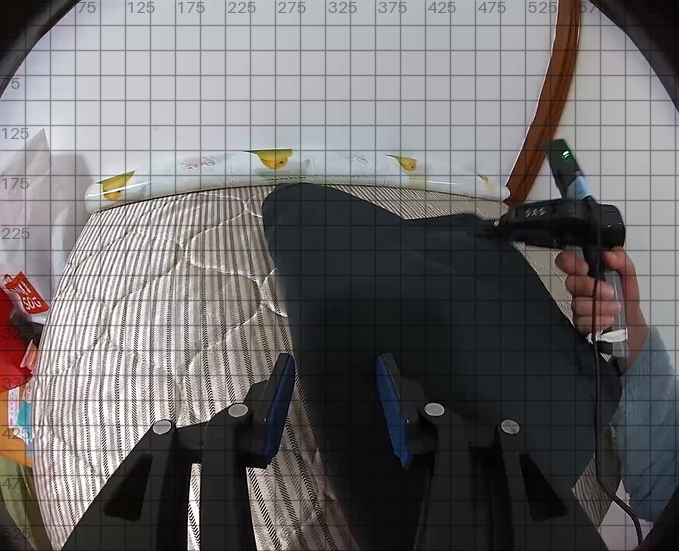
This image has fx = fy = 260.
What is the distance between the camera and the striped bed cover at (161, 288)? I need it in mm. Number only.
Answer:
191
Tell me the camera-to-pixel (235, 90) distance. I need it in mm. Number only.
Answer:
258
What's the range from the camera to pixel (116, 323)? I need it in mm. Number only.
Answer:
159
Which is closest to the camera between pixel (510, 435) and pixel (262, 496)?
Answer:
pixel (510, 435)
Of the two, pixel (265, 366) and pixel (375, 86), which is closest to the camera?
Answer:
pixel (265, 366)
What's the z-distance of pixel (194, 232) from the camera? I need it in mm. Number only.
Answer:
246
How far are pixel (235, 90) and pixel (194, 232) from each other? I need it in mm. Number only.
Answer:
212
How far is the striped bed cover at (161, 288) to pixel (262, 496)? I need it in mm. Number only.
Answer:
180
